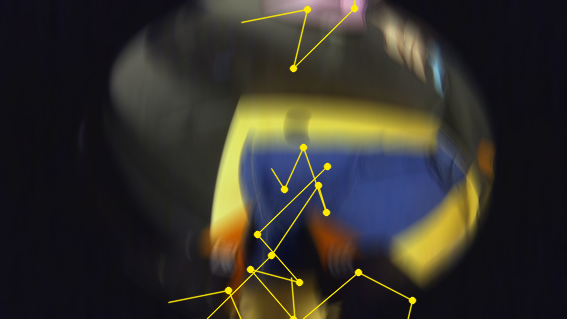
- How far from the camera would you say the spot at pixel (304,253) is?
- Around 0.107 meters
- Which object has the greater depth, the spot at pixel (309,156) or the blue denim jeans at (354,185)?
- The spot at pixel (309,156)
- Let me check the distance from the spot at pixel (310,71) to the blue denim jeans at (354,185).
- Around 0.326 meters
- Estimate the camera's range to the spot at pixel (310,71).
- Around 0.291 meters
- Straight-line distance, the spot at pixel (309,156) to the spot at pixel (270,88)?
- Around 0.251 meters
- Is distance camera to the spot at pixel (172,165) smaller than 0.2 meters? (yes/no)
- No
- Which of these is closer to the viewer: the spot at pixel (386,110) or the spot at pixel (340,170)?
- The spot at pixel (340,170)
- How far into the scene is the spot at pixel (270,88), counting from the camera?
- Around 0.329 meters
